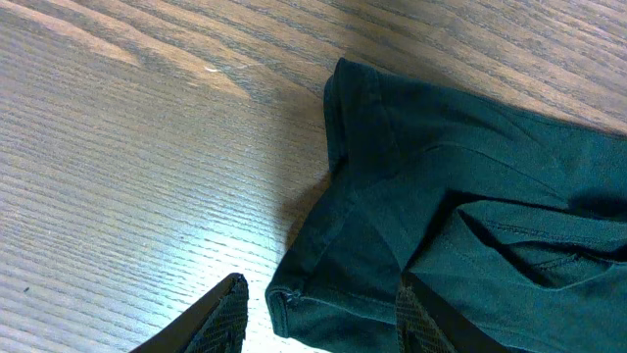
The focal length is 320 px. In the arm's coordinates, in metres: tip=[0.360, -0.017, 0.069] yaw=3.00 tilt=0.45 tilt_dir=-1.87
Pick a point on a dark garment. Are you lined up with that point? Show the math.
Dark garment: at (473, 200)
Spot straight below the gripper: (304, 240)
Offset right in the image: about 0.091 m
Offset up in the image: about 0.022 m
Image right, in the arm's axes = (cos(yaw), sin(yaw)) = (cos(3.00), sin(3.00)) = (-0.990, 0.141)
Image up, in the arm's axes = (-sin(yaw), cos(yaw)) = (-0.141, -0.990)
Move = offset right * image right + offset up * image up = 0.091 * (-0.990, 0.141) + 0.022 * (-0.141, -0.990) = (-0.093, -0.009) m
New position = tip + move = (0.360, -0.017) + (-0.093, -0.009) = (0.267, -0.026) m
Length of the move = sqrt((-0.093)^2 + (-0.009)^2) = 0.093 m
Lined up (within 0.02 m)? 0.093 >= 0.02, so no
